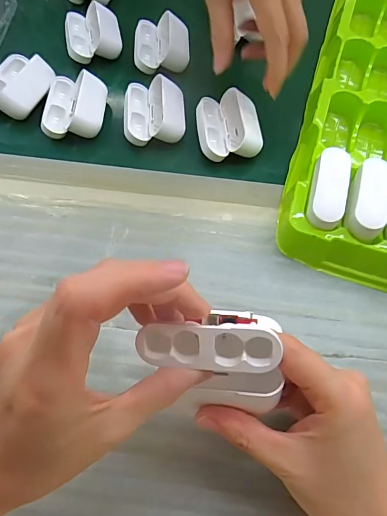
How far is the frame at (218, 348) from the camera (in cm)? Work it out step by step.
Edge pixels: (135, 345), (282, 345)
True span ≈ 6.6 cm
Span in pixels = 282 - 135 = 147 px
Focal length ≈ 390 px
Distance = focal length · true span / span in pixels = 390 · 6.6 / 147 = 17.5 cm
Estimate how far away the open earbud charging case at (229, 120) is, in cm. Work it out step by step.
Edge pixels: (228, 89), (227, 156)
True span ≈ 5.9 cm
Span in pixels = √((228 - 227)² + (156 - 89)²) = 67 px
Distance = focal length · true span / span in pixels = 390 · 5.9 / 67 = 34.3 cm
